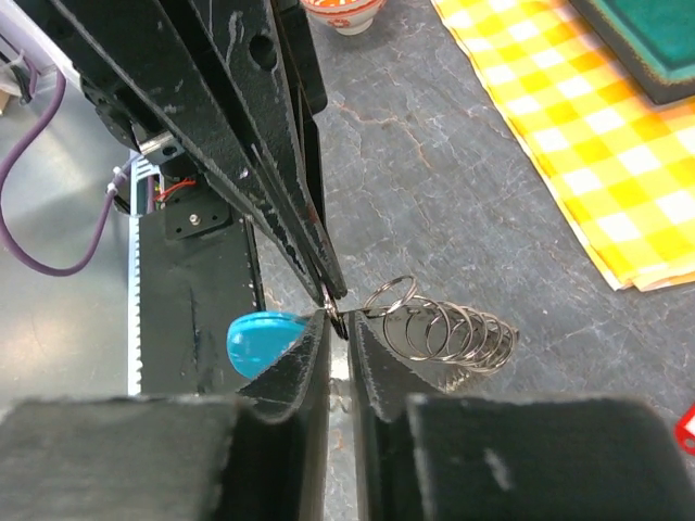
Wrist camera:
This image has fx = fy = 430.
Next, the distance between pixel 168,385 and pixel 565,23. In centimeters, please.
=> 53.0 cm
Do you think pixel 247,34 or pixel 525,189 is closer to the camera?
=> pixel 247,34
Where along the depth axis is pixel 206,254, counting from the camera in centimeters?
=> 41.6 cm
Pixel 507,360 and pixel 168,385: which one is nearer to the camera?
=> pixel 507,360
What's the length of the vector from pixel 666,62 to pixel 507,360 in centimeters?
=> 31.4 cm
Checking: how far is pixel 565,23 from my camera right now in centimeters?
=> 44.2 cm
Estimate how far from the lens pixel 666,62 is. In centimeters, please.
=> 38.1 cm
